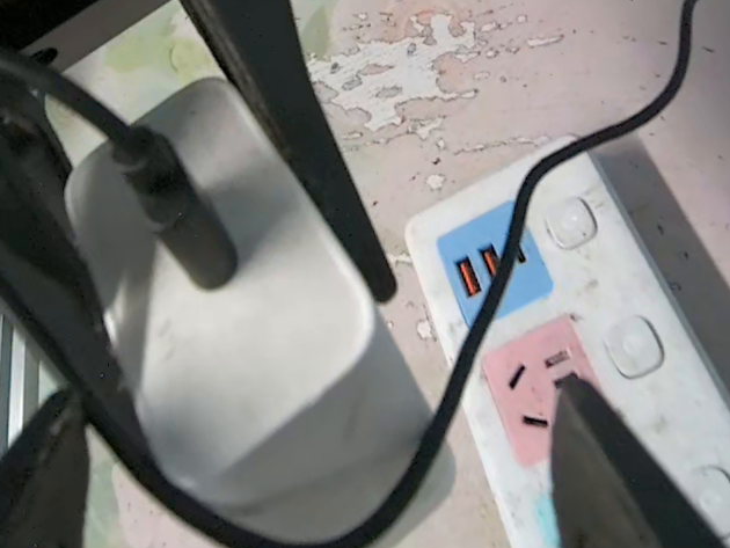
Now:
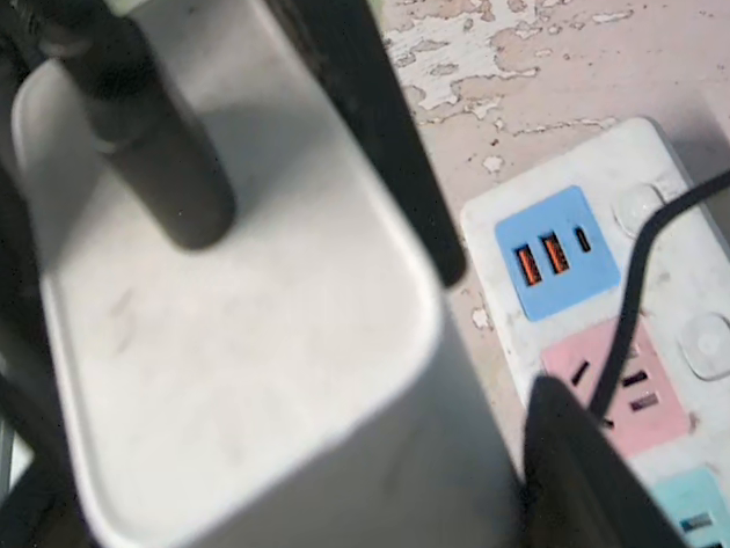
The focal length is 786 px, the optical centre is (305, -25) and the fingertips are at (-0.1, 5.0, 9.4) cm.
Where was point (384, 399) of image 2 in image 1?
[339, 375]
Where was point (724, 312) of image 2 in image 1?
[646, 314]
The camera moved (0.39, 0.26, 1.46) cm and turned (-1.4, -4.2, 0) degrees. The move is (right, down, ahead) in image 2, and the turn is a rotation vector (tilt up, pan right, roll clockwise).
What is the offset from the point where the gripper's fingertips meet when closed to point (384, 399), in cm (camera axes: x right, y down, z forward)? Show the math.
Match in image 1: (339, 375)
Lens distortion: small, but non-square pixels can throw off triangulation
Estimated depth ≈ 5.8 cm
Right of the camera ≈ 0.6 cm
Down from the camera ≈ 2.9 cm
Offset = (right, down, depth) - fingertips = (0.6, 2.9, 5.8) - (-0.1, 5.0, 9.4) = (0.7, -2.1, -3.6) cm
Between the fingers? no
